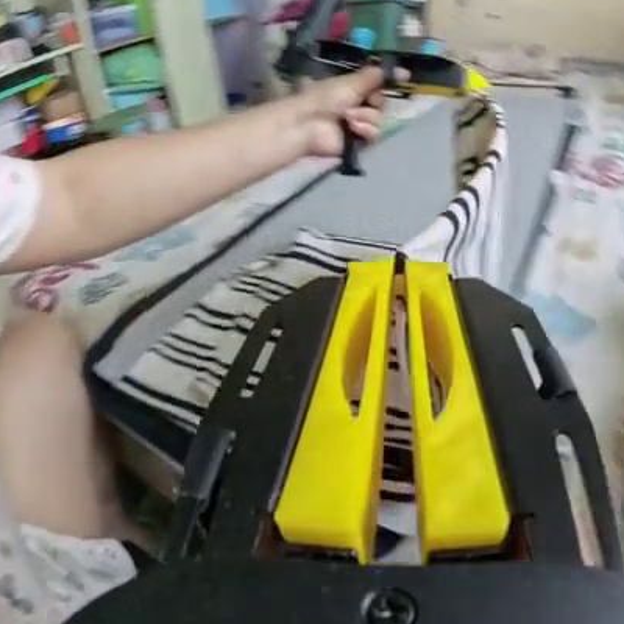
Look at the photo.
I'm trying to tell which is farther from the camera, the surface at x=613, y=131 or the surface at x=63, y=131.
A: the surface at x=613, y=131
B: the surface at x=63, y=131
B
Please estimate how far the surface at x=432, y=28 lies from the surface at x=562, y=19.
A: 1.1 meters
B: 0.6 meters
A
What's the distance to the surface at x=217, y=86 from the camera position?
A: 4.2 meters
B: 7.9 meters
A
